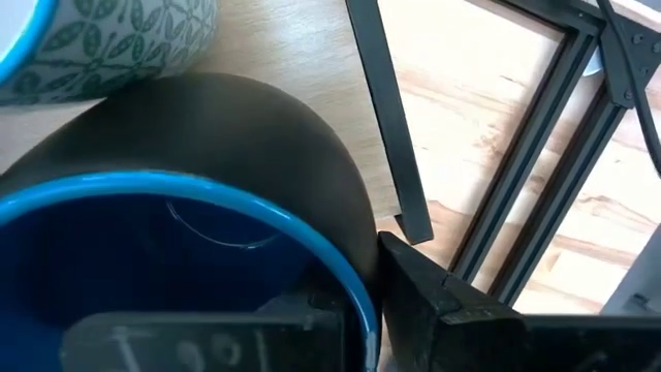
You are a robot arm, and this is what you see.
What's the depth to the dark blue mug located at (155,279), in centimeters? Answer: The dark blue mug located at (155,279) sits about 13.0 cm away.
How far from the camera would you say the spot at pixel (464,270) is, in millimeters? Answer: That's 343 mm.
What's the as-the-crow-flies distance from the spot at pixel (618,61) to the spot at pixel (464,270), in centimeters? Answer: About 23.0 cm, straight-line.
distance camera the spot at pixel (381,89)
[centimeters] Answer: Depth: 12.8 cm.
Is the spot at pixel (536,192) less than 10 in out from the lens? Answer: no
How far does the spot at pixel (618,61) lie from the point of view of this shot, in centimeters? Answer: Its depth is about 28.5 cm.
